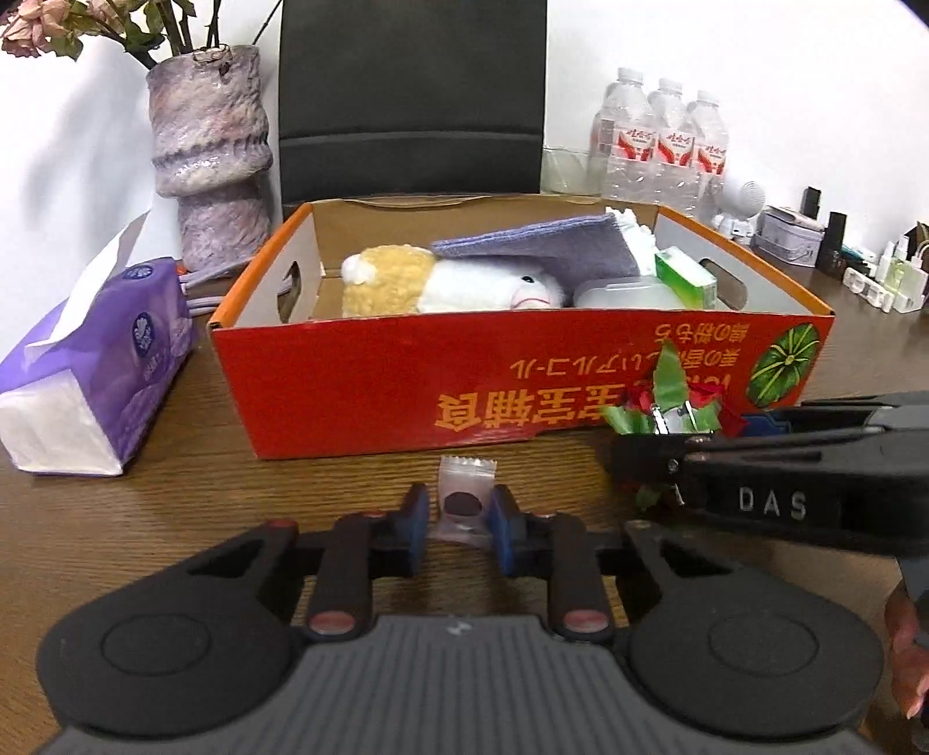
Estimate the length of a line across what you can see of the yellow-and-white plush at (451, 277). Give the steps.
True size ≈ 10.8 cm
Edge pixels: (343, 282), (547, 273)
Size in pixels = sqrt((547 - 343)^2 + (282 - 273)^2) = 204 px
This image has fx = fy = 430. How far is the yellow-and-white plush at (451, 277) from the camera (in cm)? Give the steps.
Depth = focal length * true size / size in pixels = 430 * 10.8 / 204 = 22.8 cm
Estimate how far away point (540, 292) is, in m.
0.211
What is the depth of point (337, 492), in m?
0.177
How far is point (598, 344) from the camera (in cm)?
17.1
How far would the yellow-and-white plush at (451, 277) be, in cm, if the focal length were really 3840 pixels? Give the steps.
Depth = focal length * true size / size in pixels = 3840 * 10.8 / 204 = 203.3 cm
